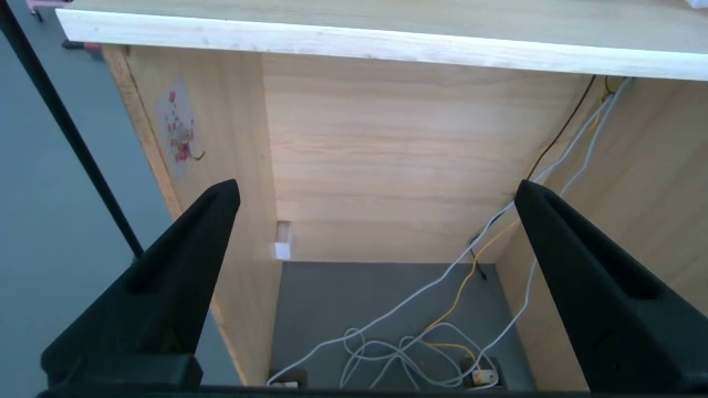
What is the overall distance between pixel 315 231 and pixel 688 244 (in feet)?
2.727

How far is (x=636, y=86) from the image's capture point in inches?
29.68

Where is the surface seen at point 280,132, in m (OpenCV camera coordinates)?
(-0.169, -0.174, 0.862)

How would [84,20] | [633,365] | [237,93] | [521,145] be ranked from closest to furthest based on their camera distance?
[633,365]
[84,20]
[237,93]
[521,145]

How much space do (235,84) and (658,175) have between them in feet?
2.509

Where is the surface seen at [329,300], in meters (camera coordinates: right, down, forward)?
(-0.077, 0.282, 1.152)

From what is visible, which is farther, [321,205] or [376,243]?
[376,243]

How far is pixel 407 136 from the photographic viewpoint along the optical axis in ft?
2.925

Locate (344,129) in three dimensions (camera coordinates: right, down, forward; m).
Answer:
(-0.023, -0.179, 0.868)

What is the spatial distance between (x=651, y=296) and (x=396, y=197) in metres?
0.955

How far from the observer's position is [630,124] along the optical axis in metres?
0.766

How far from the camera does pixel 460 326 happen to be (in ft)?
3.716

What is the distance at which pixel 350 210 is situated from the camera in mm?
1067

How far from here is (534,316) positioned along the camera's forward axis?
1.069 meters

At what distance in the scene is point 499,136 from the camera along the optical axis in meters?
0.907

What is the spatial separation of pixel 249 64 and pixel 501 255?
0.971 meters

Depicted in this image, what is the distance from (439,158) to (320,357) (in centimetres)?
62.7

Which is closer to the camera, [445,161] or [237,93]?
[237,93]

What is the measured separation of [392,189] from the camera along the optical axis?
1016 millimetres

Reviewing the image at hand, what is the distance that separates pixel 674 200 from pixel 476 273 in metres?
0.637

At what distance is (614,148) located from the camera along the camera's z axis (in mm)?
801

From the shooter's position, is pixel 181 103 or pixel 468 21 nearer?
pixel 468 21

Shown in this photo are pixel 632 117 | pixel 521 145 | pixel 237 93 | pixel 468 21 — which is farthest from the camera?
pixel 521 145
